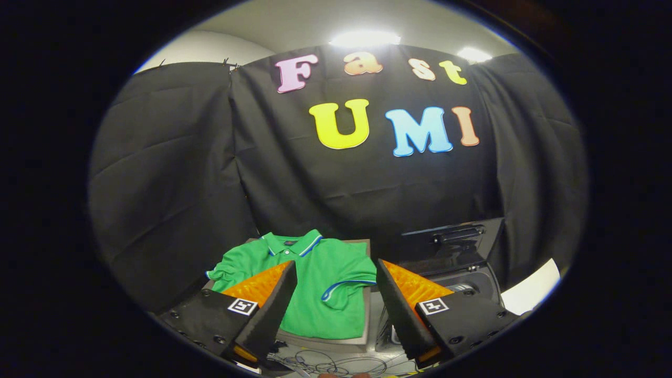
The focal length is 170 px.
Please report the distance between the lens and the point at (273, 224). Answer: 37.7 in
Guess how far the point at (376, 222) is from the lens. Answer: 38.4 in
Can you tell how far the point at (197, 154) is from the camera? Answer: 22.7 in
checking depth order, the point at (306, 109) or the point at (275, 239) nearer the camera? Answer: The point at (275, 239)
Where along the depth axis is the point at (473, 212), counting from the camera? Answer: 37.0 in
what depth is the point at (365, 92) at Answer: 31.1 in
